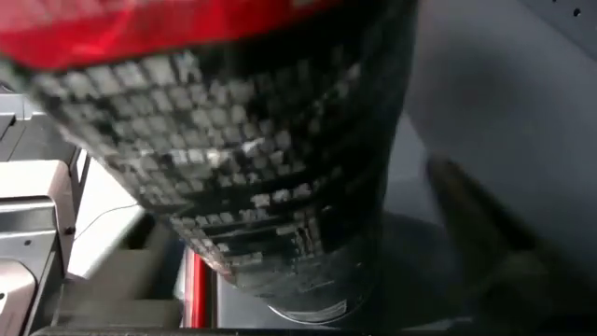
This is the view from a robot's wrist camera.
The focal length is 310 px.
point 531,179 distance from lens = 0.18 m.
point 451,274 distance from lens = 0.16 m.
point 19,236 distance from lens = 0.33 m.
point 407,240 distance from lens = 0.17 m.
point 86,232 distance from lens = 0.37 m.
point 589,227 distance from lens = 0.16 m.
